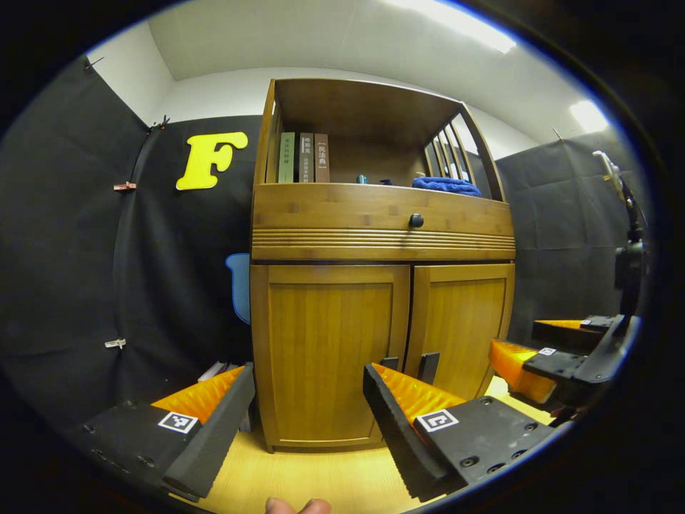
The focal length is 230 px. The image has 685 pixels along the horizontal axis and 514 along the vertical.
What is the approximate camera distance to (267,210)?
37.1 centimetres

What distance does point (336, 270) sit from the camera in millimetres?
383

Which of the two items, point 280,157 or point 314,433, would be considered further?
point 280,157

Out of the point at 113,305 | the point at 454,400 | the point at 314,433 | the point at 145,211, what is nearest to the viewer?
the point at 454,400

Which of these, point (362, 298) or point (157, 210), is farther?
point (157, 210)

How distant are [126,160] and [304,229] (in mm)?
912

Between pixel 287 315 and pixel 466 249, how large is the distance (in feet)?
1.213

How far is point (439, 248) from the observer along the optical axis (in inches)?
16.06

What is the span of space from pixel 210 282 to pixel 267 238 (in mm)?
507

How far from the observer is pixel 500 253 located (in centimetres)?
42.3

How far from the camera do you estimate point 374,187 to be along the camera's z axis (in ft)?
1.335

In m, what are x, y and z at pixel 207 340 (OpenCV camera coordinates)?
(-0.494, 0.364, 0.695)

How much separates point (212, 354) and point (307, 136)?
95.3 cm

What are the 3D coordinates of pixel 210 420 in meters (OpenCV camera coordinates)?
(-0.054, 0.083, 0.062)

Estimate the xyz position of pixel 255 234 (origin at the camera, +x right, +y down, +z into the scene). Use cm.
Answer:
(-14.5, -4.4, 36.2)

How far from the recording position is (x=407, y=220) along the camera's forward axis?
0.407 m

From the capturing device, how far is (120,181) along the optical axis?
522mm

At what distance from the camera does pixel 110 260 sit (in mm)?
497

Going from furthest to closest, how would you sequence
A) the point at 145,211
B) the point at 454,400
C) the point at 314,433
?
1. the point at 145,211
2. the point at 314,433
3. the point at 454,400

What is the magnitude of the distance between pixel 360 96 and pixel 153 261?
3.223ft

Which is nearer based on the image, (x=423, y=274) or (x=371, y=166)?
(x=423, y=274)

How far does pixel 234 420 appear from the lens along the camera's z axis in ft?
0.269

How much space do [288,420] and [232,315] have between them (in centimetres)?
49.3
